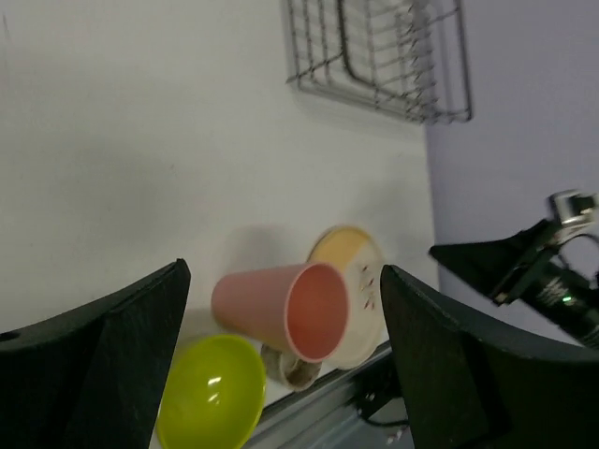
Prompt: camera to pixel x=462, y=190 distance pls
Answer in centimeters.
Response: 80.0 cm.

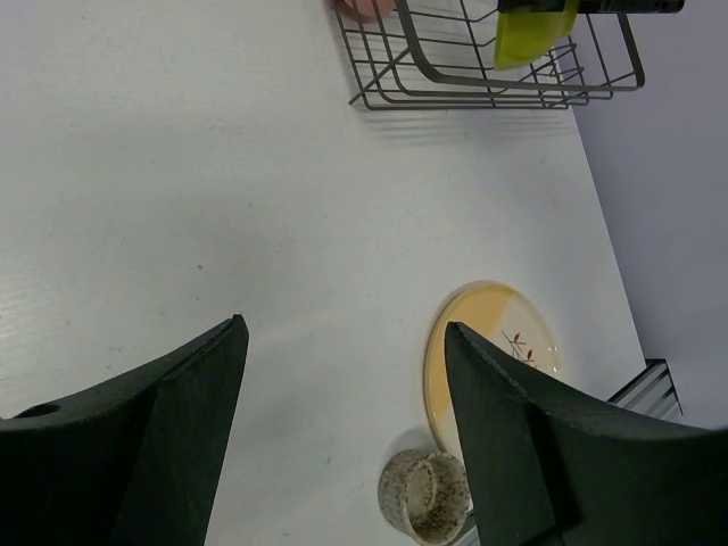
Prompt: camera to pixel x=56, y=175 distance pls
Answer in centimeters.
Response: 28.0 cm.

